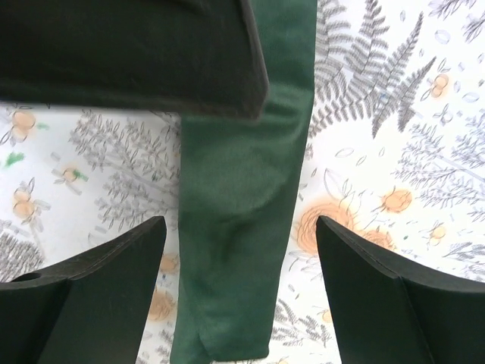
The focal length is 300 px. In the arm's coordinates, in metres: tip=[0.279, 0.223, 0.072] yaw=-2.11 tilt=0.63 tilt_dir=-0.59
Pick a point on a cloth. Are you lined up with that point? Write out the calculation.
Cloth: at (239, 168)
Going straight down, the gripper lands at: (238, 206)
Offset right in the image ≈ 0.001 m
Offset up in the image ≈ 0.022 m
Image right, in the arm's axes = (cos(yaw), sin(yaw)) = (cos(-2.11), sin(-2.11)) = (-0.513, -0.858)
Image up, in the arm's axes = (-sin(yaw), cos(yaw)) = (0.858, -0.513)
Move = offset right × image right + offset up × image up = 0.001 × (-0.513, -0.858) + 0.022 × (0.858, -0.513) = (0.018, -0.012) m
Target = tip + move = (0.279, 0.223) + (0.018, -0.012) = (0.297, 0.211) m
Distance to move = √(0.018² + (-0.012)²) = 0.022 m
Lined up (within 0.02 m)? 0.022 ≥ 0.02, so no
